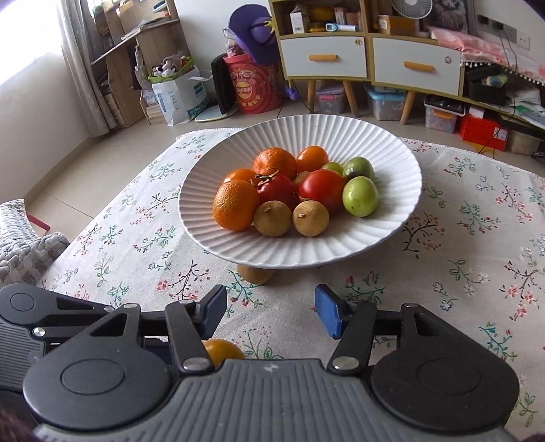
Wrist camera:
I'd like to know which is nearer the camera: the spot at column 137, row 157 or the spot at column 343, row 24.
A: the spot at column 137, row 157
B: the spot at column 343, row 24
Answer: B
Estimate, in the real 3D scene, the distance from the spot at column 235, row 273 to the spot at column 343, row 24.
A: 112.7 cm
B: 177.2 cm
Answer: A
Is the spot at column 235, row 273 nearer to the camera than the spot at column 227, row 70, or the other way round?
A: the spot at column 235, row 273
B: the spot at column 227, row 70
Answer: A
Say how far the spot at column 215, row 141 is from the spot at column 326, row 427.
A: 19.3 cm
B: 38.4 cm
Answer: B
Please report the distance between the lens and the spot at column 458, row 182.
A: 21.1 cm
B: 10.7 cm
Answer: A
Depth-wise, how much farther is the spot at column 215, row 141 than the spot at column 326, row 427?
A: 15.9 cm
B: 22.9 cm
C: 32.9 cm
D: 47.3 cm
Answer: C
